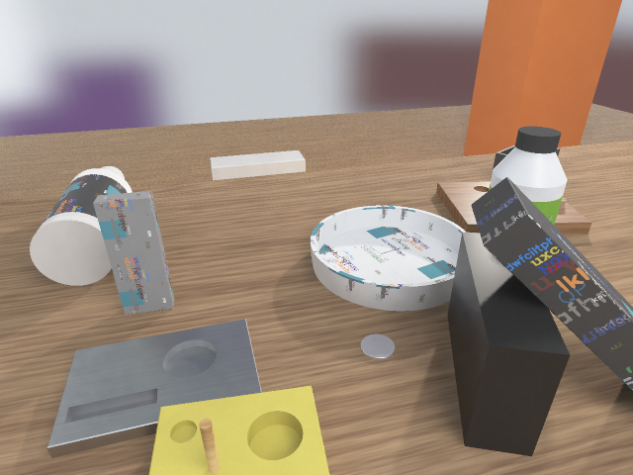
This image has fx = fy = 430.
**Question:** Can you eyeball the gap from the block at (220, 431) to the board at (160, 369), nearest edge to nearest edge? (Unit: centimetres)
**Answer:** 0.4 cm.

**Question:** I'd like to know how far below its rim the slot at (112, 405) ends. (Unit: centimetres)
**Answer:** 0.8 cm.

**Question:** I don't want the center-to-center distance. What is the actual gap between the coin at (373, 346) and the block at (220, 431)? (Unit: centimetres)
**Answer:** 5.8 cm.

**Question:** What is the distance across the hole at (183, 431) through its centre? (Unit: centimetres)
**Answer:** 1.3 cm.

